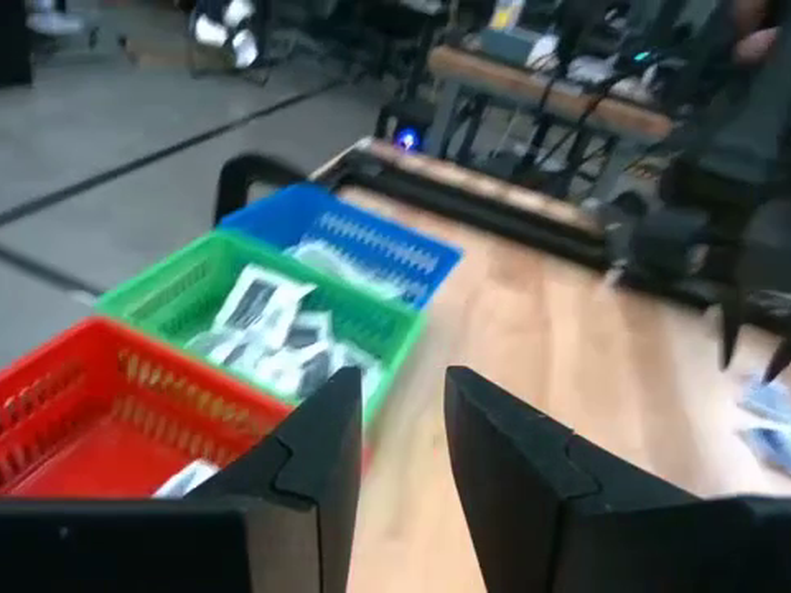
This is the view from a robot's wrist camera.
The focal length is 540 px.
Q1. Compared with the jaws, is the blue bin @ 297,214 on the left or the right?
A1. Left for the blue bin @ 297,214.

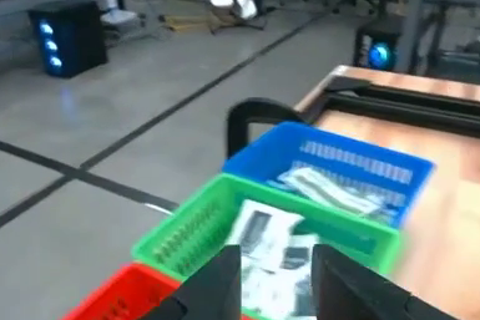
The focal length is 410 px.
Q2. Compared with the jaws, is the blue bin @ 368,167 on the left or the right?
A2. Right for the blue bin @ 368,167.

